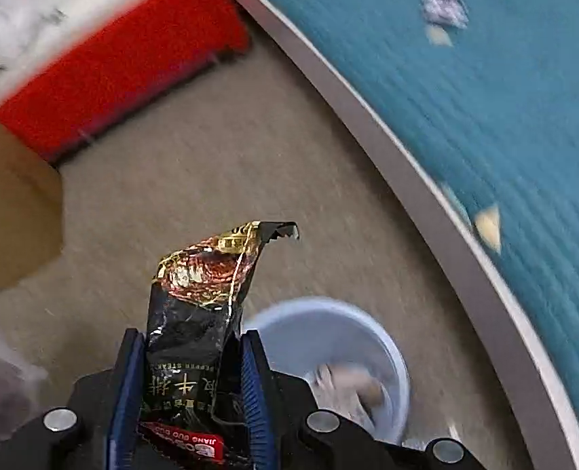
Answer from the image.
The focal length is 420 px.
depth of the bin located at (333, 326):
55.4 cm
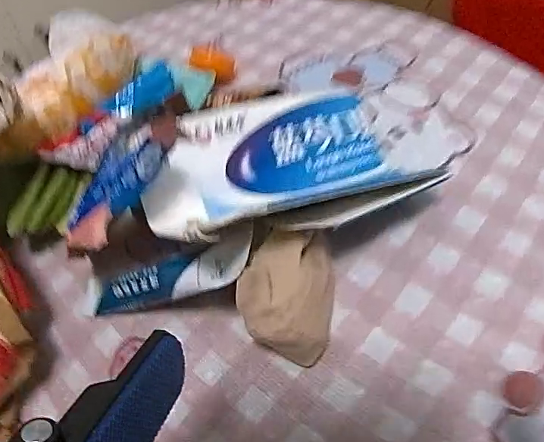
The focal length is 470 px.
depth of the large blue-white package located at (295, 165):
20.6 cm
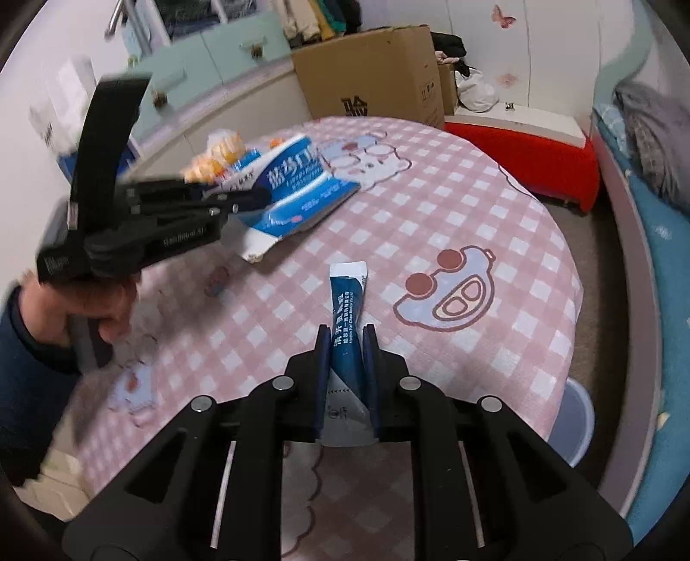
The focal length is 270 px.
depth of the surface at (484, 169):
19.7 cm
